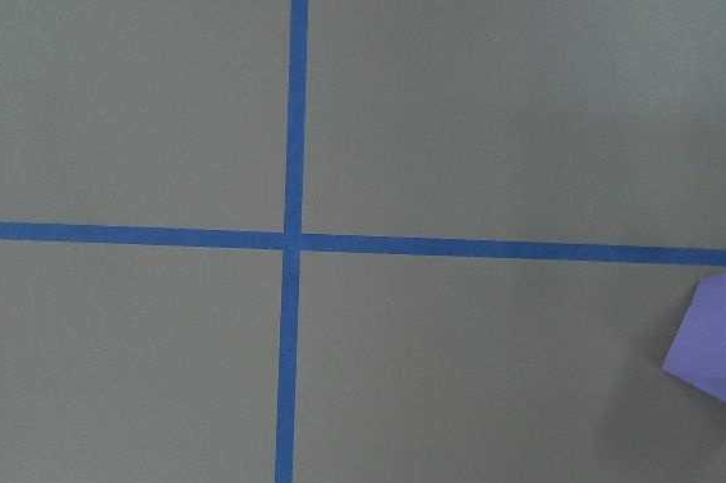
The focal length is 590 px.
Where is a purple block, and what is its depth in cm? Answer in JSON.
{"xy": [710, 354], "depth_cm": 30.4}
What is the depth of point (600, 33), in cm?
34.6
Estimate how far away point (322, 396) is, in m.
0.34
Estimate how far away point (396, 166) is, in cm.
34.1
